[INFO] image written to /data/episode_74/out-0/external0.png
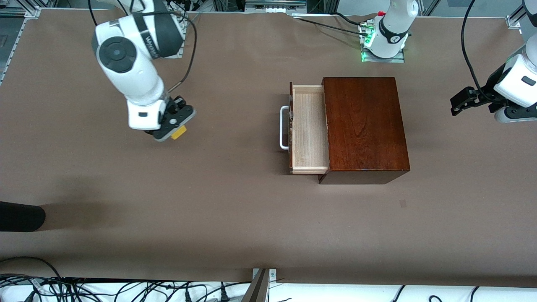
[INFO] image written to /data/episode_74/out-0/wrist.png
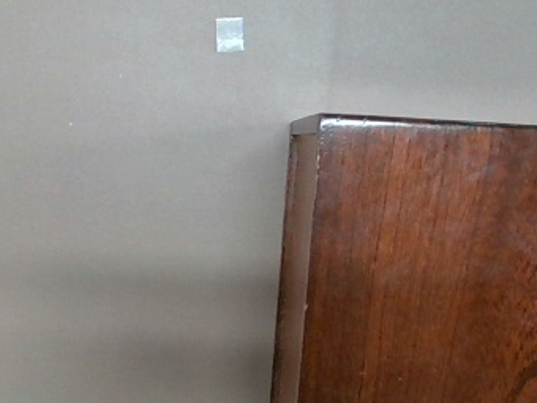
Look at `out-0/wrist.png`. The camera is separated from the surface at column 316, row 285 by 0.36 meters.
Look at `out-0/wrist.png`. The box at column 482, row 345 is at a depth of 0.37 meters.
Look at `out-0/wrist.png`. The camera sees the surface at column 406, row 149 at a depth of 0.36 meters.
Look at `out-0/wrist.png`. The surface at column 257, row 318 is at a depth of 0.58 meters.
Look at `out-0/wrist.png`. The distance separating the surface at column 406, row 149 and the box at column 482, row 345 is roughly 0.12 meters.
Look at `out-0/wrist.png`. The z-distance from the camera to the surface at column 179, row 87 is 0.55 meters.
